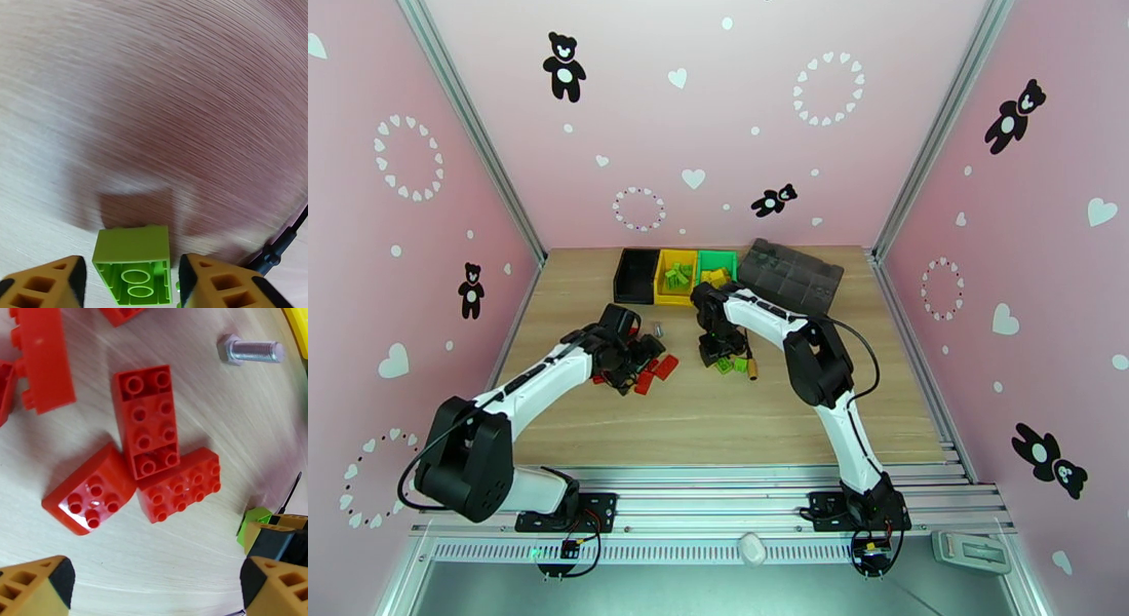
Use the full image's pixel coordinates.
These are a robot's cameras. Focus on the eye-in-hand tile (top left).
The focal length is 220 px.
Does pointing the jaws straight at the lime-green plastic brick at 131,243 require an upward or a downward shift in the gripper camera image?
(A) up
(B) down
A
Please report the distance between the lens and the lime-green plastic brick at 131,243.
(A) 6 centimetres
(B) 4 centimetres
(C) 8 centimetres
C
